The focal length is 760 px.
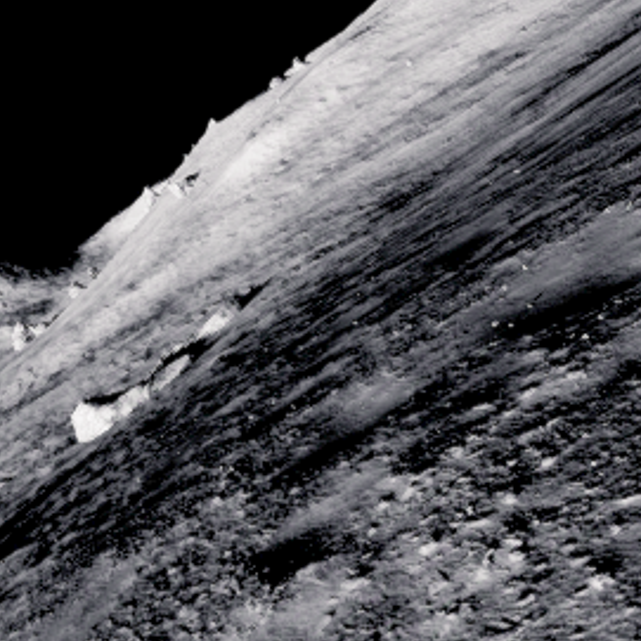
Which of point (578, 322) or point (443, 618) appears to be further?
point (578, 322)

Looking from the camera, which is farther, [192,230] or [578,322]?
[192,230]

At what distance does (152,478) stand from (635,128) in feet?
20.5

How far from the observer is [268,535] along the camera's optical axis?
4068mm

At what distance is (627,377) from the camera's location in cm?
278

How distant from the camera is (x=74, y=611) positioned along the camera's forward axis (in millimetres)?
5471

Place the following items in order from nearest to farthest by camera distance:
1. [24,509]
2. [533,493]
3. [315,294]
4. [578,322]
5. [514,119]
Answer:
[533,493] → [578,322] → [315,294] → [24,509] → [514,119]

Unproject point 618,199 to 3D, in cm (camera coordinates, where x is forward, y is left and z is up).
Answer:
(525, -214, 86)

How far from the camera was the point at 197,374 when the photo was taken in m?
20.1

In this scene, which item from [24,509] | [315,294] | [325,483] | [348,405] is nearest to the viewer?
[325,483]

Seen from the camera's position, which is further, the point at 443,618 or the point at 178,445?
the point at 178,445

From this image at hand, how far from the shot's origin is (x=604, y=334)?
330 cm

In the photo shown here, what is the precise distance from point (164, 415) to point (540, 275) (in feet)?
38.3

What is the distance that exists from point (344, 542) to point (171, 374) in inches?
914

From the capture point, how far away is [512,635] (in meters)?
1.93

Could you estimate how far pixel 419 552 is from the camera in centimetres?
272

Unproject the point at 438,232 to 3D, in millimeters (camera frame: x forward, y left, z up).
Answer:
(10999, -1757, 1237)

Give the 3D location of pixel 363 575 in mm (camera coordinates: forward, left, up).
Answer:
(2872, -171, -999)

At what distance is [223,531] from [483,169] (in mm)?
13045

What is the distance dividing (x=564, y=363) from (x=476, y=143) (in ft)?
87.6

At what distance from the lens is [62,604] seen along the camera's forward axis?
233 inches

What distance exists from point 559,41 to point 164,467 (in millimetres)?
38262

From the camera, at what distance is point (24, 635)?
5.85 m
